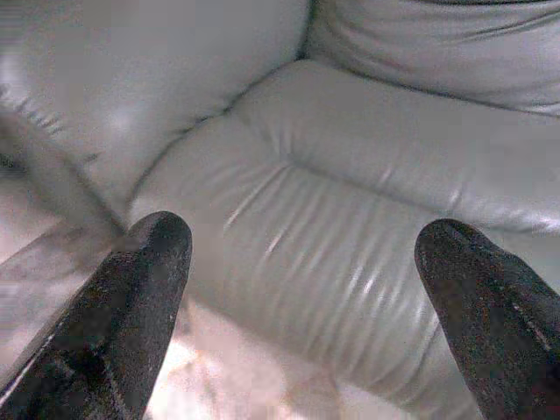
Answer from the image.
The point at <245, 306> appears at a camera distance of 45.3 cm.
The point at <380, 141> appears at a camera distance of 57.3 cm.
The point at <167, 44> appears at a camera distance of 53.4 cm.
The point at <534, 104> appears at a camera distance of 63.7 cm.
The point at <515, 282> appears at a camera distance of 6.8 cm.
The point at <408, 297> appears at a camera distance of 38.7 cm.
